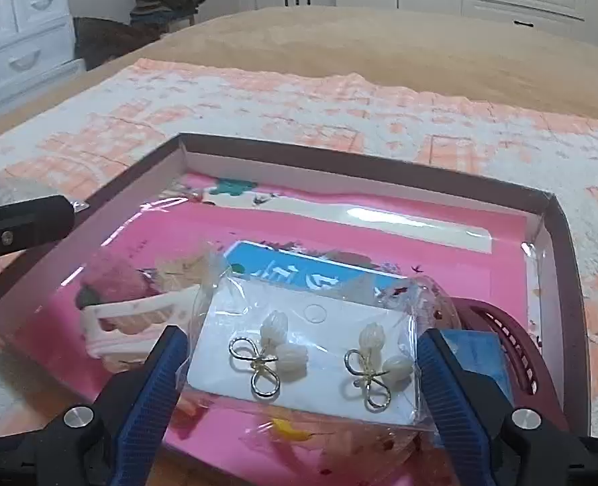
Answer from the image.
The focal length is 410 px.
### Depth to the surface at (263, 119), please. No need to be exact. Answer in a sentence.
It's roughly 43 cm from the lens.

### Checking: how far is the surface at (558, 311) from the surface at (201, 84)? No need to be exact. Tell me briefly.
Looks like 54 cm.

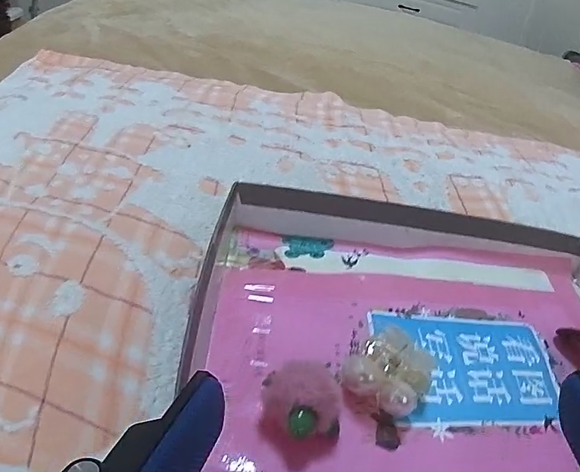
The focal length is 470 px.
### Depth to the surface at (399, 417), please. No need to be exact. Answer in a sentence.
It's roughly 23 cm from the lens.

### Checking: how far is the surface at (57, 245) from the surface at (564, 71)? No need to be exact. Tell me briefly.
Looks like 160 cm.

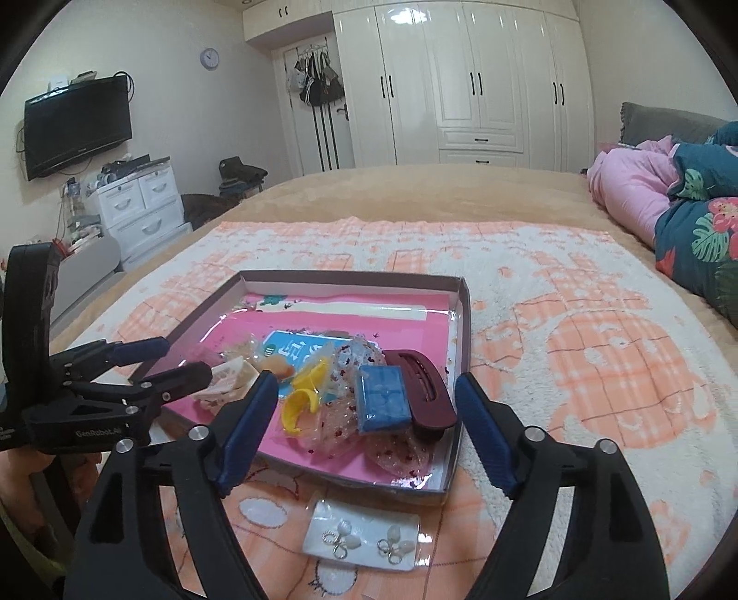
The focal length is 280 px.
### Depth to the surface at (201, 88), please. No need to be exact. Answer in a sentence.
It's roughly 155 cm from the lens.

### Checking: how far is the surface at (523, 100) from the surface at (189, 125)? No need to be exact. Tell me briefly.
Looks like 278 cm.

